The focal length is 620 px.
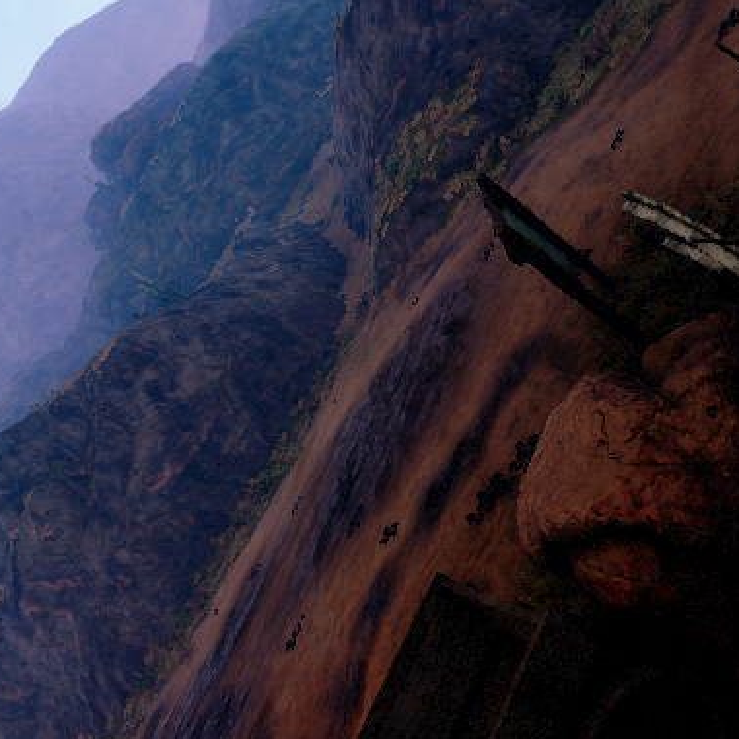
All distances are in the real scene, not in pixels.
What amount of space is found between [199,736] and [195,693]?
3.21 m

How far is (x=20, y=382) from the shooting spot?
7589cm

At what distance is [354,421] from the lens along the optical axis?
63.9 ft

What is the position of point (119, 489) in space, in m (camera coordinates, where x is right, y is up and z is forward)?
(-12.08, -6.19, 32.57)

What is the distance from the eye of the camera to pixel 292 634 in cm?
1262

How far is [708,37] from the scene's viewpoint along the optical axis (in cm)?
1085

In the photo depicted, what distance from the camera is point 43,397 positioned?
239ft

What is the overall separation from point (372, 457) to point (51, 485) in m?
26.7

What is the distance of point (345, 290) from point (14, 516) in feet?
74.0

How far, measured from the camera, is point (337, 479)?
1720 cm

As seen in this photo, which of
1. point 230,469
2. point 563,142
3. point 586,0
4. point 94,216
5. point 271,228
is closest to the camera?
point 563,142

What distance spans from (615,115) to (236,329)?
25741 mm

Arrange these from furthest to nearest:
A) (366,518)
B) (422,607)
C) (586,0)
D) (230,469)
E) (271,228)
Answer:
1. (271,228)
2. (230,469)
3. (586,0)
4. (366,518)
5. (422,607)

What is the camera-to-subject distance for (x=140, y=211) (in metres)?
67.5

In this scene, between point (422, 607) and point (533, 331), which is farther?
point (533, 331)

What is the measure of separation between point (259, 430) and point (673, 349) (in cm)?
2796

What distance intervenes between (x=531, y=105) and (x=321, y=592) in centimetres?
1601

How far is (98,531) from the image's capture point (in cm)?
3250

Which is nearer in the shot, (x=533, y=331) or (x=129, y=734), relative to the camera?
(x=533, y=331)

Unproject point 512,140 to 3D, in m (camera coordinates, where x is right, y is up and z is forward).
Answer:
(4.70, 7.13, 20.69)

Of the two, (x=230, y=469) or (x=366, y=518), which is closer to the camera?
(x=366, y=518)

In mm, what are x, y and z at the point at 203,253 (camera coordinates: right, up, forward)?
(-14784, 10076, 63342)

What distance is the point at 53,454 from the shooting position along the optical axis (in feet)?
124
